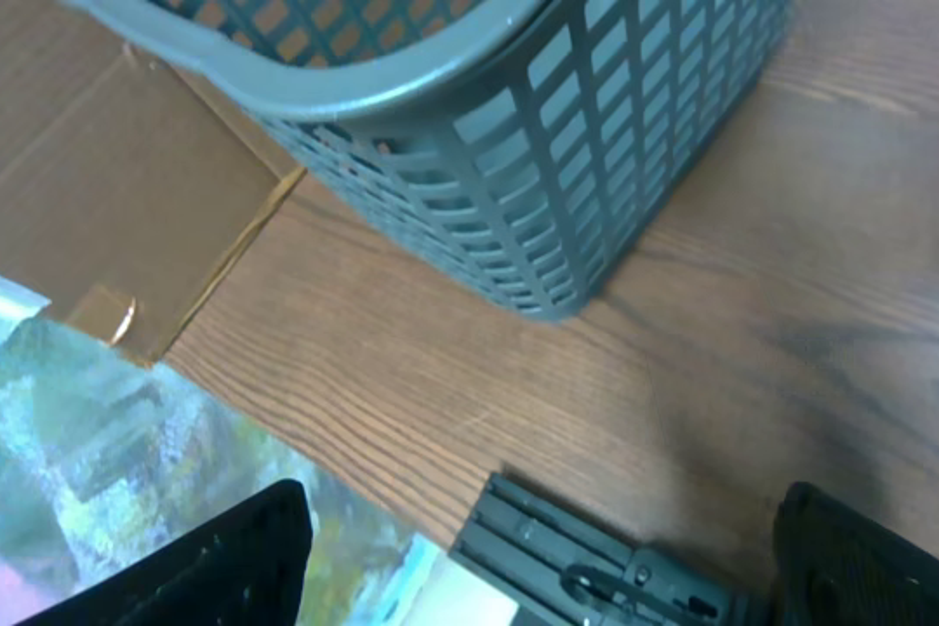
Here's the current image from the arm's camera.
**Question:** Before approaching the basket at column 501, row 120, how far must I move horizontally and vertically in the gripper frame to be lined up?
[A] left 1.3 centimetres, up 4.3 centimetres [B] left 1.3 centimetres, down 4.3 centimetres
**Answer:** A

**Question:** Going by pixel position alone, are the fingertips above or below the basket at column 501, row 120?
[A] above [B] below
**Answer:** B

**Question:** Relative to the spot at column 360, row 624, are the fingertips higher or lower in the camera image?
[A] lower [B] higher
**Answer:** B

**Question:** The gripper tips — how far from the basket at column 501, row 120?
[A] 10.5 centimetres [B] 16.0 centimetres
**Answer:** B

